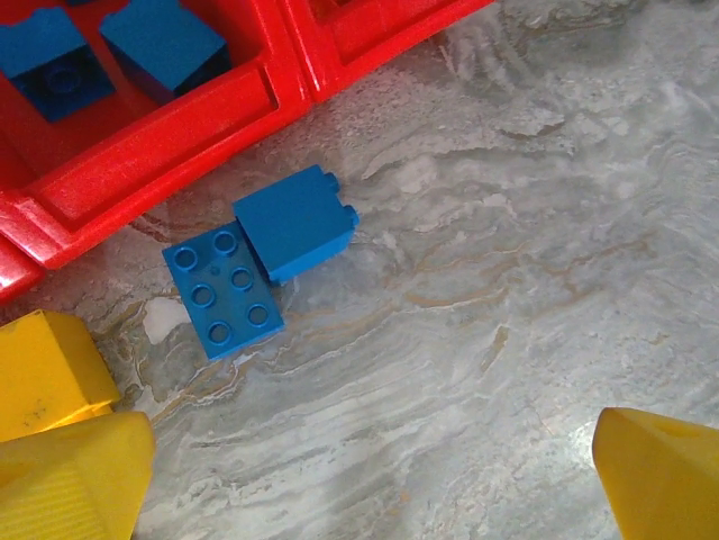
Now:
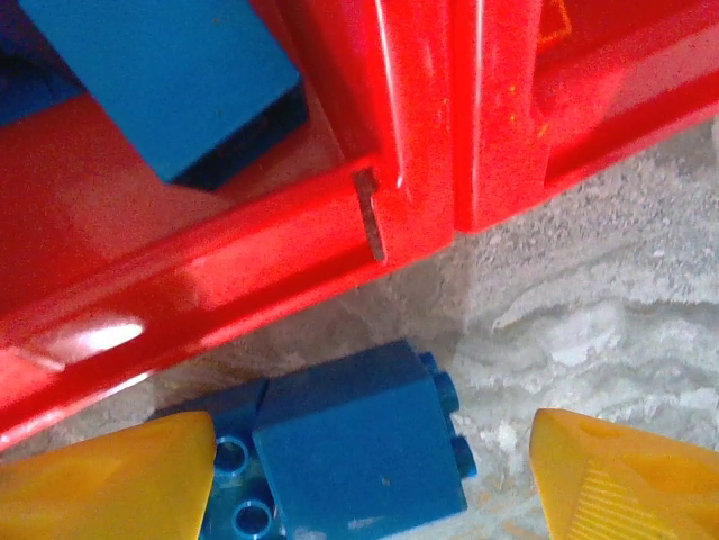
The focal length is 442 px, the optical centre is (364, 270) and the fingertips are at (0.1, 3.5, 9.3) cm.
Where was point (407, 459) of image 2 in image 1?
[319, 209]
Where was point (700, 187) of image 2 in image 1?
[452, 92]
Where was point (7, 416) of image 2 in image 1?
[108, 204]
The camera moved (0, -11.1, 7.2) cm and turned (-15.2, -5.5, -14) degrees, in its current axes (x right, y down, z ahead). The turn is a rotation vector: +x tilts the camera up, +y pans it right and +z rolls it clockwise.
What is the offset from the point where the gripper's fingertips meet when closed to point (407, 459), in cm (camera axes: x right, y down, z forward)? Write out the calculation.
Match in image 1: (319, 209)
Lens distortion: small
With the camera's turn undone = (319, 209) rotated by (15.2, 5.5, 14) degrees = (392, 79)
Disparity in y = 79 - 459 = -380 px
Pixels from centre = 79 - 270 = -191 px
Depth = (focal length × move down - pixels from centre × move ahead) / disparity = (442 × (-11.1) - (-191) × 7.2) / (-380) = (-4906.2 - (-1375.2)) / (-380) = -3531 / (-380) = 9.3 cm
Right of the camera = (x - centre x) × depth / focal length = (407 - 364) × 9.3 / 442 = 0.9 cm
Down from the camera = (y - centre y) × depth / focal length = (459 - 270) × 9.3 / 442 = 4.0 cm
Offset = (right, down, depth) - fingertips = (0.9, 4.0, 9.3) - (0.1, 3.5, 9.3) = (0.8, 0.5, 0.0) cm
Would closing now pinch that exact spot? yes
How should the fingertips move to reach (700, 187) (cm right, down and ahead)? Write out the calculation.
Match in image 1: (452, 92)
Lens distortion: small
With the camera's turn undone = (452, 92) rotated by (15.2, 5.5, 14) degrees = (579, -32)
Disparity in y = -32 - 187 = -219 px
Pixels from centre = -32 - 270 = -302 px
Depth = (focal length × move down - pixels from centre × move ahead) / disparity = (442 × (-11.1) - (-302) × 7.2) / (-219) = (-4906.2 - (-2174.4)) / (-219) = -2731.8 / (-219) = 12.5 cm
Right of the camera = (x - centre x) × depth / focal length = (700 - 364) × 12.5 / 442 = 9.5 cm
Down from the camera = (y - centre y) × depth / focal length = (187 - 270) × 12.5 / 442 = -2.3 cm
Offset = (right, down, depth) - fingertips = (9.5, -2.3, 12.5) - (0.1, 3.5, 9.3) = (9.4, -5.8, 3.2) cm
Would closing now pinch that exact spot? no
